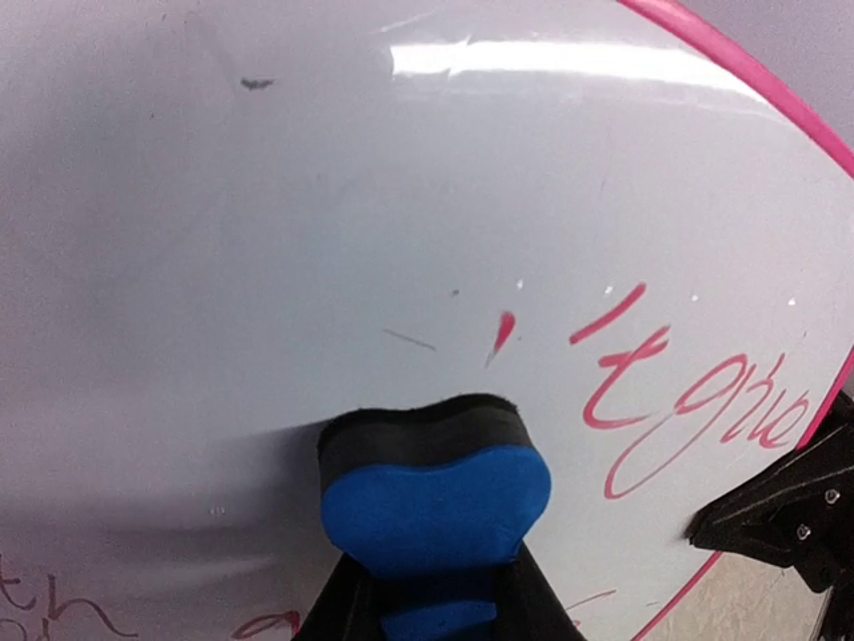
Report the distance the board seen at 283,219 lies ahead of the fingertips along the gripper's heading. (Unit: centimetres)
0.6 cm

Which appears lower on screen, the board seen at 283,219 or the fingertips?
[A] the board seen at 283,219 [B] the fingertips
[B]

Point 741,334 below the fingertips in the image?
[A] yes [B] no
[B]

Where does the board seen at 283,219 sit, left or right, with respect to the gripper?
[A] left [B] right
[A]

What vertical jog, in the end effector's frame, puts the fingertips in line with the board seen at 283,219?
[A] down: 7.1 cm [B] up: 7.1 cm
[B]

